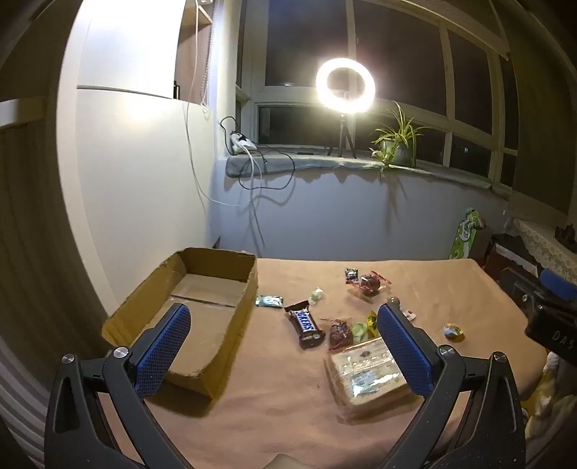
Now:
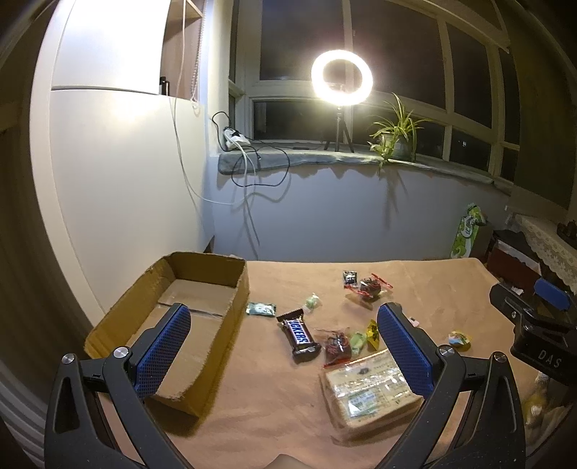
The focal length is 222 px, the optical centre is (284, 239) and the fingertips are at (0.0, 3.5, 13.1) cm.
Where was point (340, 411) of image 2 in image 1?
[344, 388]
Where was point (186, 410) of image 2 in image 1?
[201, 390]
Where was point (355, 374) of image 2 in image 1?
[357, 356]
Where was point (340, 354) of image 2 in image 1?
[343, 340]
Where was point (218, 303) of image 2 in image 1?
[229, 295]
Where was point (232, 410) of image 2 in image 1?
[244, 391]
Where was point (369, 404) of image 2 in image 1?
[370, 383]
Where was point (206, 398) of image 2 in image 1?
[220, 380]
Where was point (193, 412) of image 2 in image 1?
[207, 392]
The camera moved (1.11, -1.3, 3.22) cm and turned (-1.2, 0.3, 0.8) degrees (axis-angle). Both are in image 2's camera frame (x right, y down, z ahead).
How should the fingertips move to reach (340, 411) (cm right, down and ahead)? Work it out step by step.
Same point in image 1: (344, 388)
Lens distortion: too large to triangulate
Estimated depth: about 16.6 cm
Right of the camera: about 5.6 cm
Down from the camera: about 17.1 cm
From the fingertips = (right, down, depth) - fingertips = (5.6, 17.1, 16.6) - (0.0, 3.5, 13.1) = (5.6, 13.6, 3.5) cm
Between the fingers? no
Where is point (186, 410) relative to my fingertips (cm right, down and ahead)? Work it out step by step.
Same point in image 1: (201, 390)
Lens distortion: too large to triangulate
Estimated depth: about 15.9 cm
Right of the camera: about -10.1 cm
Down from the camera: about 17.5 cm
From the fingertips = (right, down, depth) - fingertips = (-10.1, 17.5, 15.9) - (0.0, 3.5, 13.1) = (-10.1, 14.0, 2.8) cm
Between the fingers? no
